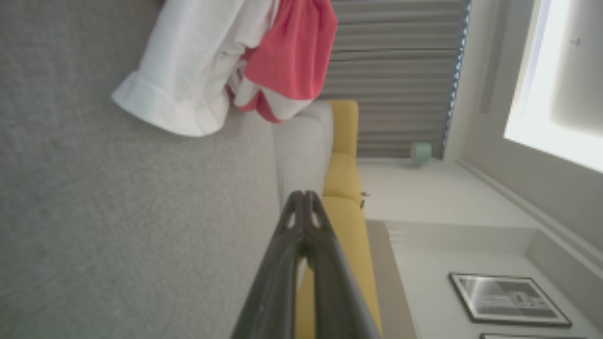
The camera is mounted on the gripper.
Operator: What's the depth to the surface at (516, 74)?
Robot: About 8.0 feet.
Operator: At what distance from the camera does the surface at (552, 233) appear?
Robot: About 5.7 feet.
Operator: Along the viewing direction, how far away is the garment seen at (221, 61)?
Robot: About 0.5 feet.
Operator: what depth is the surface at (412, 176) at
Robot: About 9.7 feet.
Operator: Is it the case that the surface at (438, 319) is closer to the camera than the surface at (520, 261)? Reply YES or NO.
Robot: YES.
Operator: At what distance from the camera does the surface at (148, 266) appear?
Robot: About 0.4 feet.
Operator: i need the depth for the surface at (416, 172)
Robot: About 10.2 feet.
